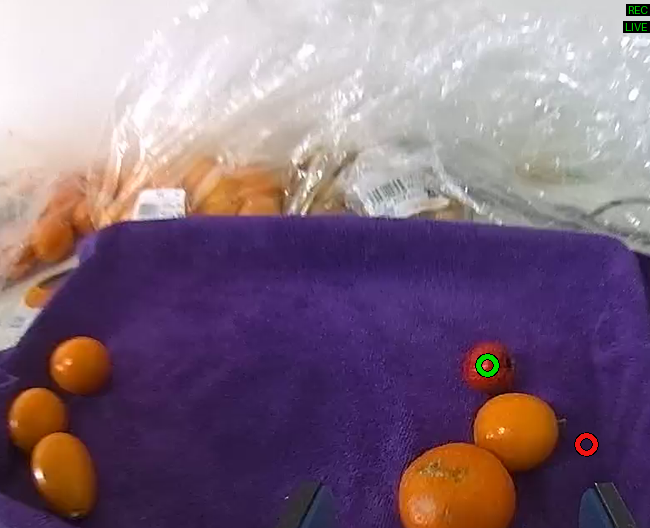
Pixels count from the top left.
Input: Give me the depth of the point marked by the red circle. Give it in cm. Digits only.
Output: 18.2
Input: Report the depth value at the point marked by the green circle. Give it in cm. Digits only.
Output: 20.5
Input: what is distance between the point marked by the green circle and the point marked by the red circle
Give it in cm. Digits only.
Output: 5.4
